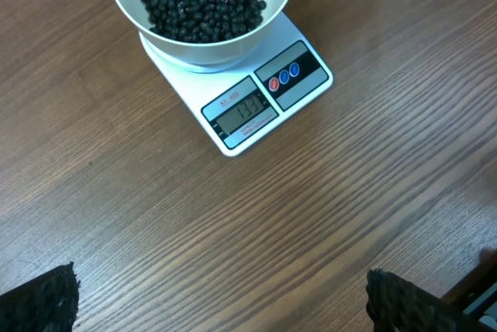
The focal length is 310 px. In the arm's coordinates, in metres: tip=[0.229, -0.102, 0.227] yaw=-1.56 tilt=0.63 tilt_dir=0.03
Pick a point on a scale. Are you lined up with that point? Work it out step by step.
Scale: pixel (242, 95)
Going straight down, the gripper lands at: (232, 246)
Gap right in the image: about 0.010 m
Gap up in the image: about 0.159 m
Image right, in the arm's axes = (cos(yaw), sin(yaw)) = (cos(-1.56), sin(-1.56)) = (0.011, -1.000)
Image up, in the arm's axes = (-sin(yaw), cos(yaw)) = (1.000, 0.011)
Move = gap right * image right + gap up * image up = 0.010 * (0.011, -1.000) + 0.159 * (1.000, 0.011) = (0.159, -0.008) m
New position = tip + move = (0.229, -0.102) + (0.159, -0.008) = (0.388, -0.110) m
Length of the move = sqrt(0.159^2 + (-0.008)^2) = 0.159 m
Lined up (within 0.02 m)? 0.159 >= 0.02, so no
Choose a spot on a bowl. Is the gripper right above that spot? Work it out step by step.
Bowl: pixel (204, 54)
Going straight down, the gripper lands at: (232, 246)
Gap right in the image: about -0.025 m
Gap up in the image: about 0.168 m
Image right, in the arm's axes = (cos(yaw), sin(yaw)) = (cos(-1.56), sin(-1.56)) = (0.011, -1.000)
Image up, in the arm's axes = (-sin(yaw), cos(yaw)) = (1.000, 0.011)
Move = gap right * image right + gap up * image up = -0.025 * (0.011, -1.000) + 0.168 * (1.000, 0.011) = (0.168, 0.027) m
New position = tip + move = (0.229, -0.102) + (0.168, 0.027) = (0.397, -0.075) m
Length of the move = sqrt(0.168^2 + 0.027^2) = 0.170 m
Lined up (within 0.02 m)? 0.170 >= 0.02, so no
